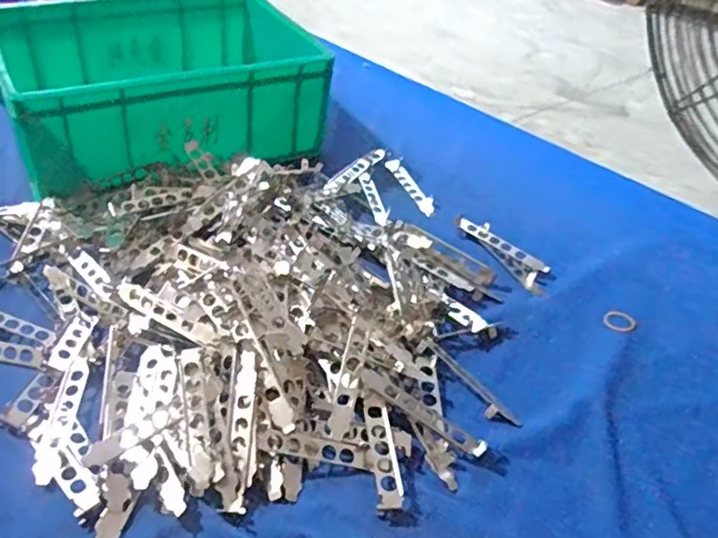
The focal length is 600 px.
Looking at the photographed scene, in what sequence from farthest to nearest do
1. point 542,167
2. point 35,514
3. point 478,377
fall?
point 542,167, point 478,377, point 35,514

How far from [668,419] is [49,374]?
1.833 feet

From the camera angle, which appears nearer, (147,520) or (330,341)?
(147,520)

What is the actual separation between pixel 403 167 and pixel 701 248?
0.394 meters

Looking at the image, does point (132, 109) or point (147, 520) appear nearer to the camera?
point (147, 520)

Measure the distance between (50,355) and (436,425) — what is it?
1.158 ft

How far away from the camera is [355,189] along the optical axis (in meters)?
0.803

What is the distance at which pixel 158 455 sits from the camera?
0.442 meters

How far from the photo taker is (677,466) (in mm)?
527

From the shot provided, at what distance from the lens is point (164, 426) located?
0.461 metres

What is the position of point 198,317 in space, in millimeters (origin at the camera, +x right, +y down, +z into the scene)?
(-148, 44, 534)

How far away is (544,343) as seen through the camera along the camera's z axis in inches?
24.97

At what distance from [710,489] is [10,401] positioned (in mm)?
585

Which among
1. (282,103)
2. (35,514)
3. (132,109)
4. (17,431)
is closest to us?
(35,514)

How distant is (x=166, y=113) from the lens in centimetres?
72.5

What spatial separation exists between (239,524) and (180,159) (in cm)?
49.2

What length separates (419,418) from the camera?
1.700 feet

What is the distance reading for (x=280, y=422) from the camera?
1.573 ft

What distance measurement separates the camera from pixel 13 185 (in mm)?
725

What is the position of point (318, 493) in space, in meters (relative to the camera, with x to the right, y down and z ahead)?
(-0.033, 0.179, 0.465)

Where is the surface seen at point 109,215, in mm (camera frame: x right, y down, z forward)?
(-280, -60, 643)

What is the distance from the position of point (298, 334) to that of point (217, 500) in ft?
0.548
